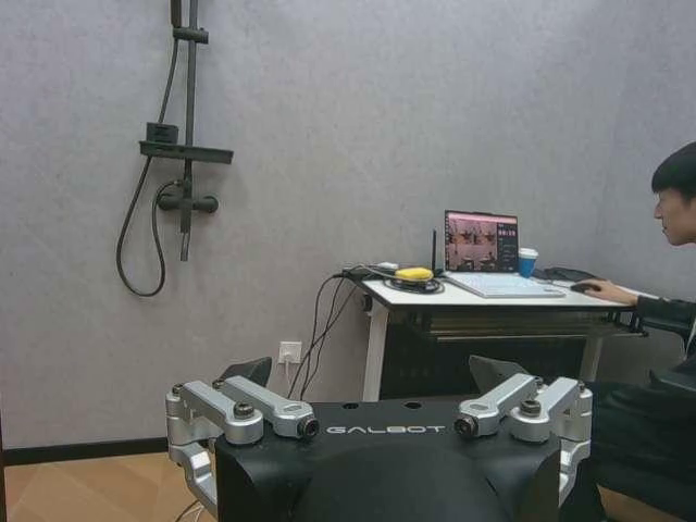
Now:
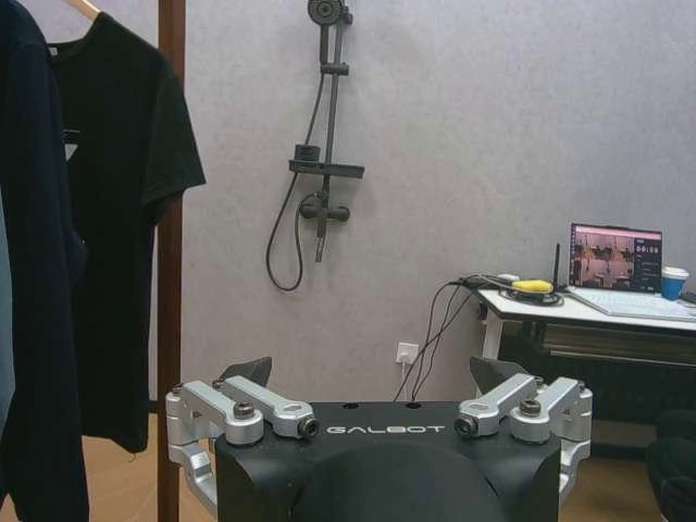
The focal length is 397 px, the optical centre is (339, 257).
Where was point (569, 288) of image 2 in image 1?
[445, 273]
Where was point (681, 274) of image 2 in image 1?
[532, 254]
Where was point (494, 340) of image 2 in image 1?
[380, 332]
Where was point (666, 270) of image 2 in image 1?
[521, 251]
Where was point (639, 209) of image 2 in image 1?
[498, 195]
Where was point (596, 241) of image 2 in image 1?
[464, 227]
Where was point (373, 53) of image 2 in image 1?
[236, 22]
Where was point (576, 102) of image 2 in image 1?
[442, 92]
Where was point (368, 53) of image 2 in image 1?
[229, 21]
